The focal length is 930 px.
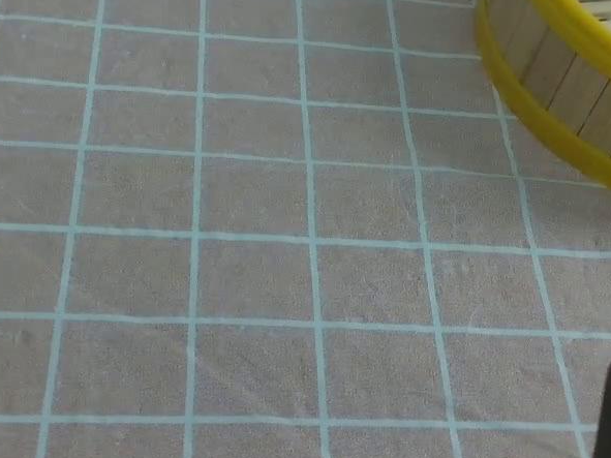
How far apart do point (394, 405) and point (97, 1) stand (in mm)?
238

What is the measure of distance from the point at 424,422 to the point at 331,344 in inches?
1.73

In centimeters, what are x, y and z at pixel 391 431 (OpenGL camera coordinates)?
(3.0, -7.2, -33.4)

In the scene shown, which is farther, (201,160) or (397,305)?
(201,160)

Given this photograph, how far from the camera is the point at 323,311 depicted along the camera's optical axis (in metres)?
0.358

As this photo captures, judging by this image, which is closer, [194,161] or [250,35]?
[194,161]

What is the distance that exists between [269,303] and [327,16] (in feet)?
0.561

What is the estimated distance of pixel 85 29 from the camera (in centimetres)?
42.9

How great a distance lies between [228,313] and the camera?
0.352 m

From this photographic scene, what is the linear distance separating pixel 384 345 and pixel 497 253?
0.069 m

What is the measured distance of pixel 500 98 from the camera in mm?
442

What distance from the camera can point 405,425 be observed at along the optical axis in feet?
1.104

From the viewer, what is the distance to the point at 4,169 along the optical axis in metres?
0.376

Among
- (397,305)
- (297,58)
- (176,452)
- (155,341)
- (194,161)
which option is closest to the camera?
(176,452)

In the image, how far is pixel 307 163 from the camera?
15.75 inches

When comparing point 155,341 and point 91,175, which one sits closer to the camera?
point 155,341

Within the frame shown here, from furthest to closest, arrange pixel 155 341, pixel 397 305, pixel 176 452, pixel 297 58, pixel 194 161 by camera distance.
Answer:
pixel 297 58, pixel 194 161, pixel 397 305, pixel 155 341, pixel 176 452

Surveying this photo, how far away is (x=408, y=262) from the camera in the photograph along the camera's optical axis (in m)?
0.379

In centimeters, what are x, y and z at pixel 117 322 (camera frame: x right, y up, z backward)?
(-6.9, -3.4, -34.3)

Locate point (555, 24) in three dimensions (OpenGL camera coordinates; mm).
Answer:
(106, 87, -395)

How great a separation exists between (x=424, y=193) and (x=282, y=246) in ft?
0.227

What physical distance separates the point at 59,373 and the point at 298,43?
200 millimetres

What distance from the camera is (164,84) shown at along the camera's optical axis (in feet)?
1.367
